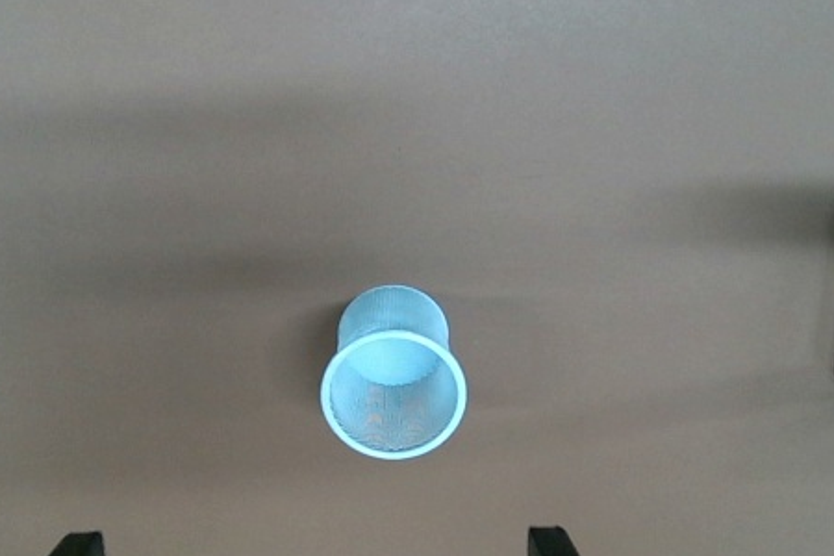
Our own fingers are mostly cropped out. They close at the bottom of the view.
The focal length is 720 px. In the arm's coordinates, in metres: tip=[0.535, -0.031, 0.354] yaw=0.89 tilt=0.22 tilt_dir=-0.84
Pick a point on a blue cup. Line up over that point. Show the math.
Blue cup: pixel (391, 390)
Going straight down, the gripper lands at: (361, 200)
Error right in the picture ≈ 0.021 m
Error up in the picture ≈ -0.139 m
Picture right, in the arm's axes = (cos(yaw), sin(yaw)) = (cos(0.89), sin(0.89)) = (0.629, 0.777)
Picture up, in the arm's axes = (-sin(yaw), cos(yaw)) = (-0.777, 0.629)
Move = error right × picture right + error up × picture up = 0.021 × (0.629, 0.777) + (-0.139) × (-0.777, 0.629) = (0.121, -0.071) m
New position = tip + move = (0.535, -0.031) + (0.121, -0.071) = (0.656, -0.102) m
Distance to move = √(0.121² + (-0.071)²) = 0.140 m
Lined up before the move (within 0.02 m)? 0.140 ≥ 0.02, so no
